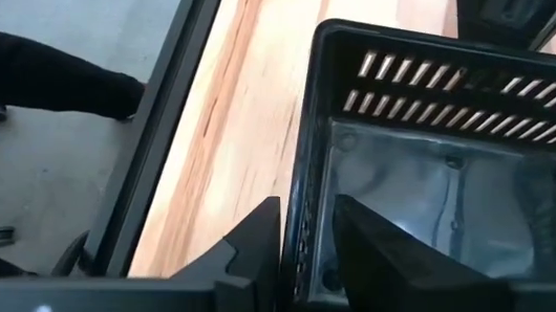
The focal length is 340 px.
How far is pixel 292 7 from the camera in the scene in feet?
0.629

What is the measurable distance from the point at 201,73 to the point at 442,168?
127mm

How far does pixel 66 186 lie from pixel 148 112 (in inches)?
36.25

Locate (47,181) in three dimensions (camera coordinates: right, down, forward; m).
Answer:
(-0.637, 0.071, 0.925)

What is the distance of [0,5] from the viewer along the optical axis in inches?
45.09

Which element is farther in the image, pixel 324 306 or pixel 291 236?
pixel 324 306

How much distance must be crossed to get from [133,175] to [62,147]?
970 millimetres

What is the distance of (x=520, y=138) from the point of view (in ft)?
0.516

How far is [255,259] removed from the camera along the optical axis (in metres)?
0.065

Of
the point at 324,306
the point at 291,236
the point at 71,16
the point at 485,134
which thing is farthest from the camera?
the point at 71,16

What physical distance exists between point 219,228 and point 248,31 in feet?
0.349

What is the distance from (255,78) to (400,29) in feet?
0.260

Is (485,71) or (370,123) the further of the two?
(370,123)

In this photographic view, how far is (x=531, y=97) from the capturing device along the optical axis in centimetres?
13.3

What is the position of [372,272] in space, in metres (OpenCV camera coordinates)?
(0.021, 0.026, 0.075)

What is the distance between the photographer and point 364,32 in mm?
115

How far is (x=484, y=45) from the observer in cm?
11.8

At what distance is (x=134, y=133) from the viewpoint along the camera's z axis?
164 millimetres

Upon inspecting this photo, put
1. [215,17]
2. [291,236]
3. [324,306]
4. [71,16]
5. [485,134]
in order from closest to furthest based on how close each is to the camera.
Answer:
1. [291,236]
2. [324,306]
3. [485,134]
4. [215,17]
5. [71,16]

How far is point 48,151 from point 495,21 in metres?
1.106

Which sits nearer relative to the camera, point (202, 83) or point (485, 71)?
point (485, 71)

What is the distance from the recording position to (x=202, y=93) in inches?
6.74

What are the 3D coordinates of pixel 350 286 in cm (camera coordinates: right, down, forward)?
(1.9, 3.4, 9.0)
